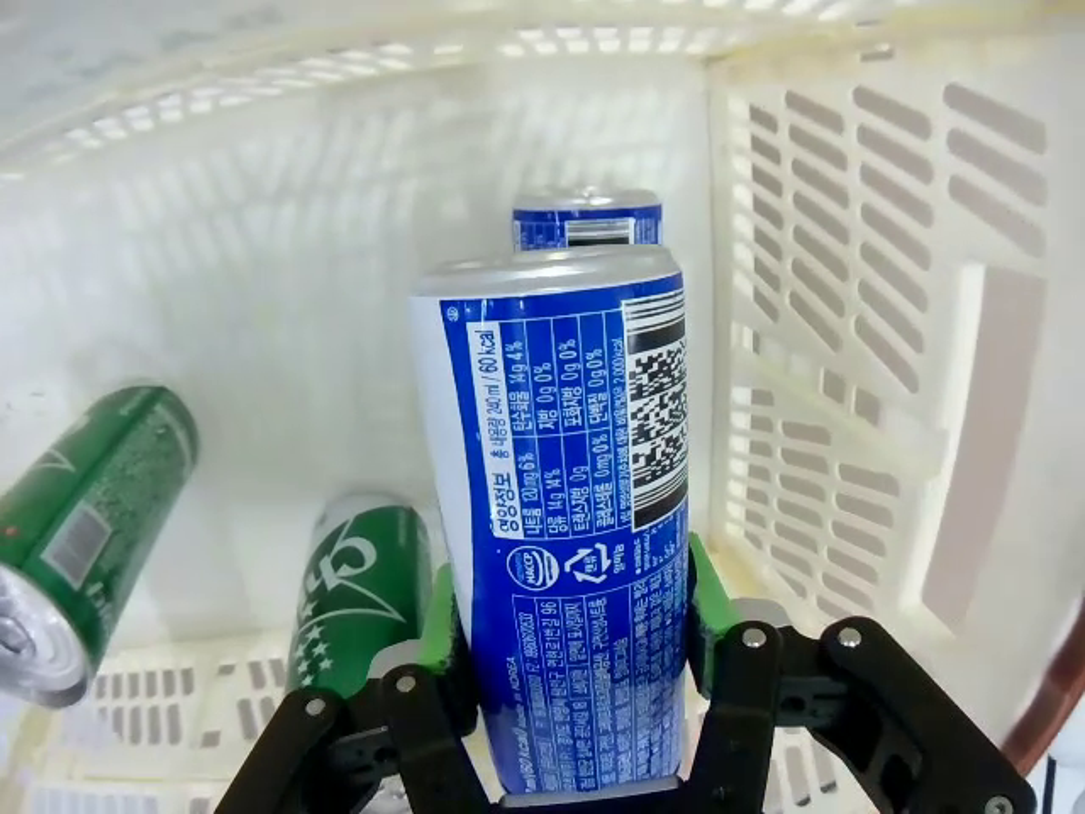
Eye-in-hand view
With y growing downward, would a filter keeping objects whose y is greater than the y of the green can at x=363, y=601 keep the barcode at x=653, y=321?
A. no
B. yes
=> A
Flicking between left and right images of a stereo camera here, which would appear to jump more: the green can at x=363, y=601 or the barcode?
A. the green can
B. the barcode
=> B
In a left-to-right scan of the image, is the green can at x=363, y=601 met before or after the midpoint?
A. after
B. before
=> B
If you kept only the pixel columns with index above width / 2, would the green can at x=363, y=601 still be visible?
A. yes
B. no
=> B
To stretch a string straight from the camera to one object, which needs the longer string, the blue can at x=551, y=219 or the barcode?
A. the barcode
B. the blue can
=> B
